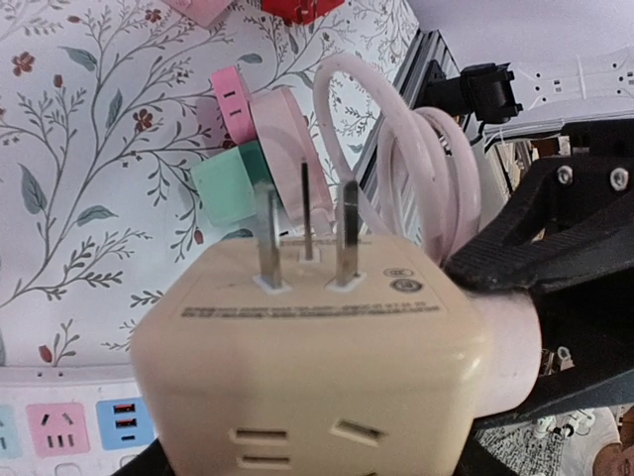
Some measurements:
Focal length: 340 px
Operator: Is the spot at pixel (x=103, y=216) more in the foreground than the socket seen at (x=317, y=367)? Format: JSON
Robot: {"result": false}
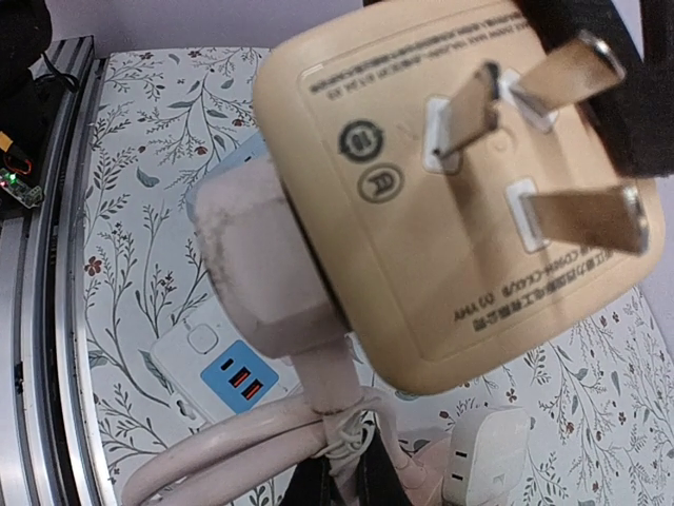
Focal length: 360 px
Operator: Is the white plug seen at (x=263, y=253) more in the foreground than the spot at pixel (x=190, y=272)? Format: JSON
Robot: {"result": true}
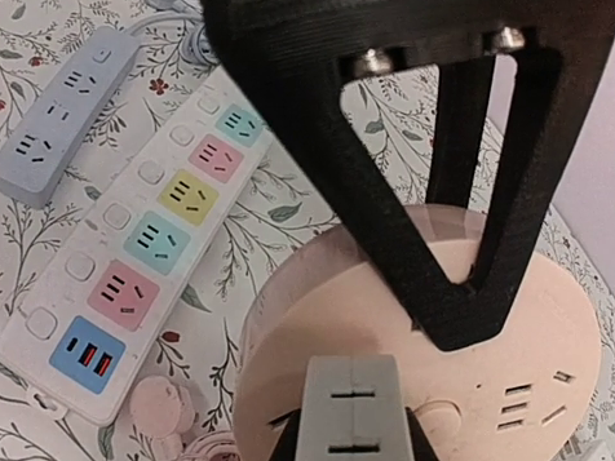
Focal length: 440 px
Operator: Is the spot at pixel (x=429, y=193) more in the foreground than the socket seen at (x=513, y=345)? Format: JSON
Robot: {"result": false}
